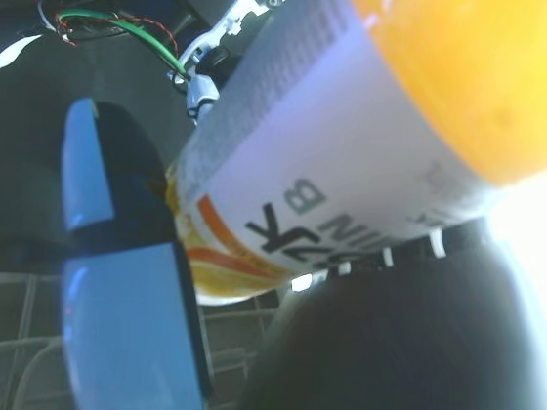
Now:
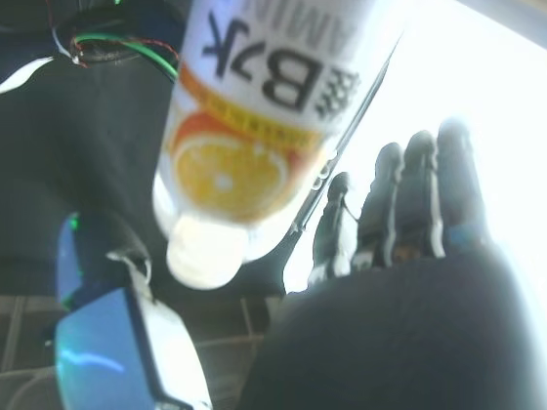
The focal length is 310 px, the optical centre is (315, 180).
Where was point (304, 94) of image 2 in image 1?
moved
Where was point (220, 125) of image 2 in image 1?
moved
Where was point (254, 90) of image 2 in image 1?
moved
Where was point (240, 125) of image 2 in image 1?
moved
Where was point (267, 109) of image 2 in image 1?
moved
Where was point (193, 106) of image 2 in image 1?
moved
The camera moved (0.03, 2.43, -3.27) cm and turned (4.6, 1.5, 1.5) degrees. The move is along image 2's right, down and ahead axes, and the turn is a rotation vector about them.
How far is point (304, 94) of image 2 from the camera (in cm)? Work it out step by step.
In image 1: it moved, so can't triangulate
Depth by eye ≈ 8.6 cm
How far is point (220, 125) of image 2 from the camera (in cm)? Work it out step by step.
In image 1: it moved, so can't triangulate
Depth by eye ≈ 9.1 cm
